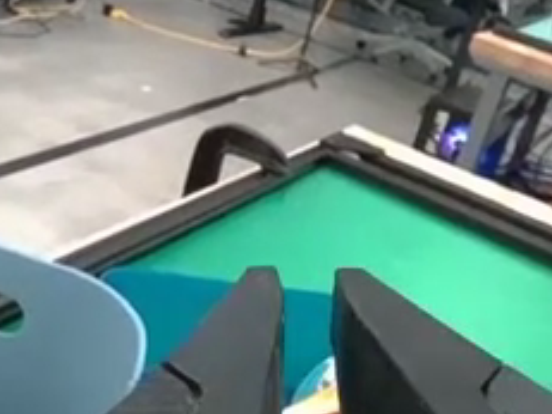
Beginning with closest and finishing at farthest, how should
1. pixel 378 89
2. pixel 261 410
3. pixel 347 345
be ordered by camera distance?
1. pixel 261 410
2. pixel 347 345
3. pixel 378 89

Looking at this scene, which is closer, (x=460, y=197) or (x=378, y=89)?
(x=460, y=197)

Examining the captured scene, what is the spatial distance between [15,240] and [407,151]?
134.0 centimetres

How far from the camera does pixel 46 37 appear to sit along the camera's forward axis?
3507mm

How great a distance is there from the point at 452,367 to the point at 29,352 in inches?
10.96

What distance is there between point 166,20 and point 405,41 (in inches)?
55.16

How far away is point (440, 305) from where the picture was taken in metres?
0.659

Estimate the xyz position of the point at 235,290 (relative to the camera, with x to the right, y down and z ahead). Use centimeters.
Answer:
(-0.5, 1.0, 9.9)

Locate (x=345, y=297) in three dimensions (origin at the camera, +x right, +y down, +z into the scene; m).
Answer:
(0.008, 0.011, 0.096)

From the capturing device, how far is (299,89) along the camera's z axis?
12.538 feet

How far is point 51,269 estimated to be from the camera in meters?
0.315

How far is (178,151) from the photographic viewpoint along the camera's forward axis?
2.769m

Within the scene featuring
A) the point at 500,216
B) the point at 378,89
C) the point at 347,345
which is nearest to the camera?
the point at 347,345

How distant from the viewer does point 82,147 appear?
260.3 cm

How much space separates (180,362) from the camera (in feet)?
0.252

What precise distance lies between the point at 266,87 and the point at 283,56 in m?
0.596

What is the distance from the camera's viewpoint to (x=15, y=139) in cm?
250.4

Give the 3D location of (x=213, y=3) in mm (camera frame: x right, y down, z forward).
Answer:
(-394, -1275, 4785)

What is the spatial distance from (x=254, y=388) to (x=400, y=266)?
0.642 metres

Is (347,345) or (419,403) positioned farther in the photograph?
(347,345)

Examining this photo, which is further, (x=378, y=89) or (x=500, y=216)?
(x=378, y=89)

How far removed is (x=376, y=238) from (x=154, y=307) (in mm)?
317

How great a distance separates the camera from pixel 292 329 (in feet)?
1.642
